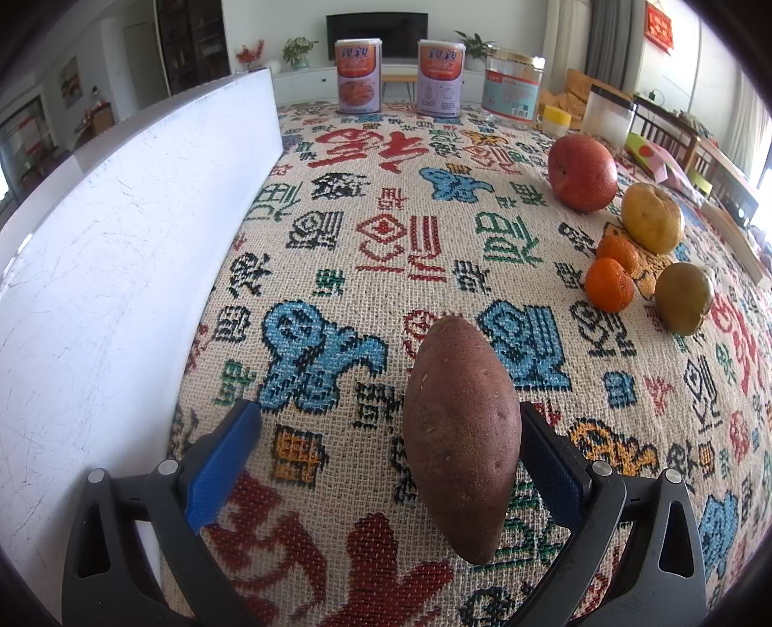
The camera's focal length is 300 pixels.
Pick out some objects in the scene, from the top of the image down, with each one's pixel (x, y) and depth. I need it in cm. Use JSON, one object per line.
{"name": "orange and white can", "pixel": [439, 85], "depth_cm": 30.5}
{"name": "small yellow-lidded jar", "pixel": [556, 122], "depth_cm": 32.8}
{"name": "red apple", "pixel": [582, 174], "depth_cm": 17.1}
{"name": "small orange tangerine", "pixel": [617, 248], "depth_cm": 14.8}
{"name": "small orange tangerine", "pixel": [607, 285], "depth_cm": 12.9}
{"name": "brown sweet potato", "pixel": [461, 419], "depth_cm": 7.6}

